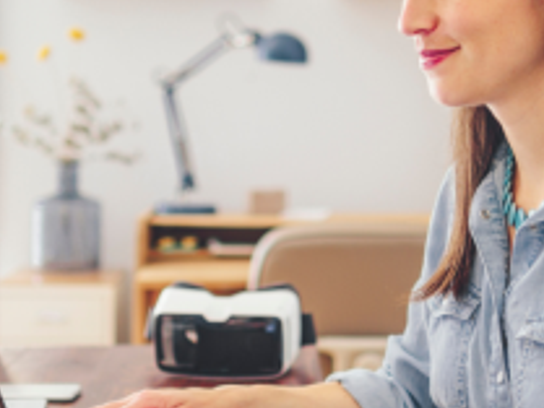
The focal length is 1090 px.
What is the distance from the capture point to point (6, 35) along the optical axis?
3.70 meters

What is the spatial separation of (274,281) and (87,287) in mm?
1096

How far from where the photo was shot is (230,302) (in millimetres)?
1452

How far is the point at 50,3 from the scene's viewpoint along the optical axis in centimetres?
368

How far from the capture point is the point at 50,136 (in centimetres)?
371

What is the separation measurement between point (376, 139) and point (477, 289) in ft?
8.64

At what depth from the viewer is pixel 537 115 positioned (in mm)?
1053

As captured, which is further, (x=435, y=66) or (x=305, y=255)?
(x=305, y=255)

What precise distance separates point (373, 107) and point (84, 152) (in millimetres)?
994

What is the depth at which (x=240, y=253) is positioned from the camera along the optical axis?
3324 mm

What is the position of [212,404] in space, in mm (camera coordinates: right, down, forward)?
(-58, 194, 1051)

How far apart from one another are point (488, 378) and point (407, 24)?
340mm

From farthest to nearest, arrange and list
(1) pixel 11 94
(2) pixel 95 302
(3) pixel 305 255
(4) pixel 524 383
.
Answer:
1. (1) pixel 11 94
2. (2) pixel 95 302
3. (3) pixel 305 255
4. (4) pixel 524 383

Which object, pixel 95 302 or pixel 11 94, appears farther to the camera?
pixel 11 94

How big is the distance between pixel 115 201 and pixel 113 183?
63 millimetres

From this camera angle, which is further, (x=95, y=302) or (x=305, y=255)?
(x=95, y=302)

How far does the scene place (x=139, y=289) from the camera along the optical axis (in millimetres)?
3117

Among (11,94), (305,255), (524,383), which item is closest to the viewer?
(524,383)

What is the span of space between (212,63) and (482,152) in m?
2.59

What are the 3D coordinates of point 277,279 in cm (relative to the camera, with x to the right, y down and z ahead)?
(1, 15, 220)

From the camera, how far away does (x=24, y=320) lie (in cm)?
316

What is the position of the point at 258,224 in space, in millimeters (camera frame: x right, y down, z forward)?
(-41, 64, 3324)

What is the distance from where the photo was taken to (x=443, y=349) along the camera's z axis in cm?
110
